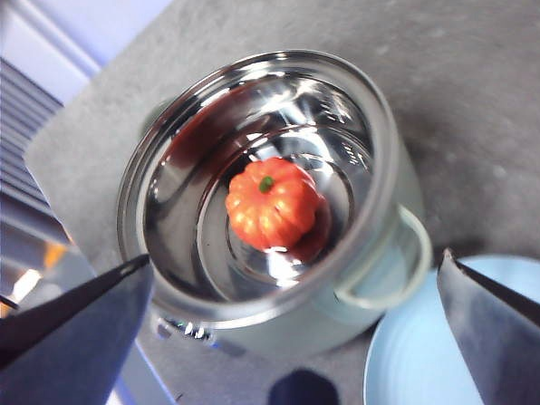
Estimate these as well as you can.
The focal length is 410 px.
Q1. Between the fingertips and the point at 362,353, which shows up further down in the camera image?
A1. the point at 362,353

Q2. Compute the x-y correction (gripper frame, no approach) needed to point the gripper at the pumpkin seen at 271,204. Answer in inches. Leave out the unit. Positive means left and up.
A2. [0.8, -2.4]

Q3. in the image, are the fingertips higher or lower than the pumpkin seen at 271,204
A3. lower

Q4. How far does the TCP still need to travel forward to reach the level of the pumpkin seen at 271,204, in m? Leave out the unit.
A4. 0.187

